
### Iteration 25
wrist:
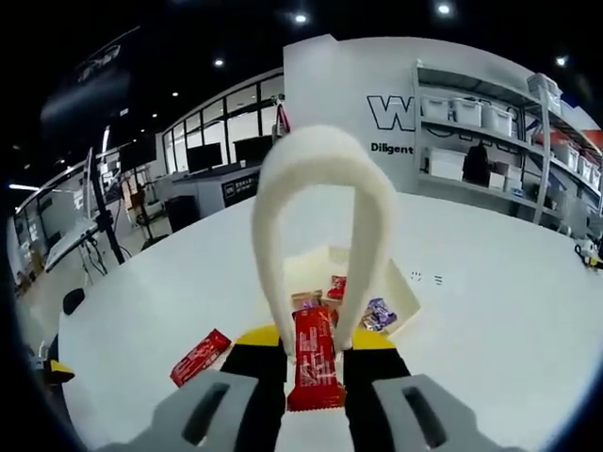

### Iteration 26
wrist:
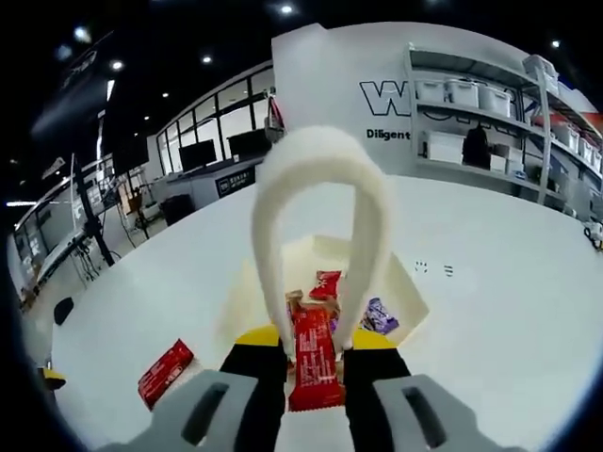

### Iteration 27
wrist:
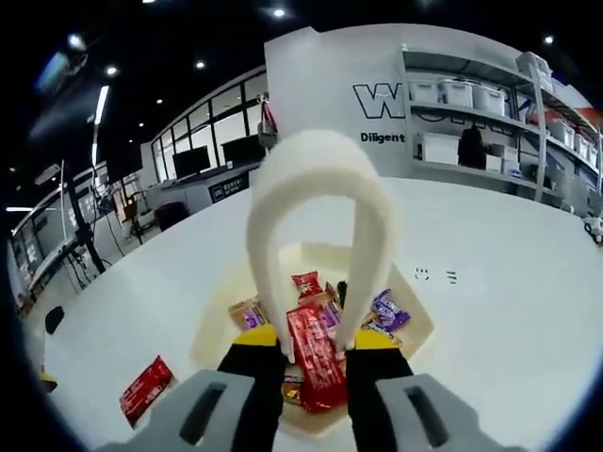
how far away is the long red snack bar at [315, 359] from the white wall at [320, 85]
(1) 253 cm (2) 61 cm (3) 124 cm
1
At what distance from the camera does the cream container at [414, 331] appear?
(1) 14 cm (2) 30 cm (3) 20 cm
1
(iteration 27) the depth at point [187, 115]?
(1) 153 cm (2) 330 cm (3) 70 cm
2
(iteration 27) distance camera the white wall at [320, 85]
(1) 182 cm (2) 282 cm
1
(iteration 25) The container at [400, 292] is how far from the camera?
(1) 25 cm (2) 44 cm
1
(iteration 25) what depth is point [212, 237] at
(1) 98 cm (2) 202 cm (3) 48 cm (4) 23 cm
3
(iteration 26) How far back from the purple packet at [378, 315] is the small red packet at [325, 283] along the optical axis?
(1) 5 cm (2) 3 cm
1
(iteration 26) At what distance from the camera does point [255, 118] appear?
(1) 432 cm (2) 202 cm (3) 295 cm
3
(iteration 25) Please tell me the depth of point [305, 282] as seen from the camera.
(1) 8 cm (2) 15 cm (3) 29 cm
3
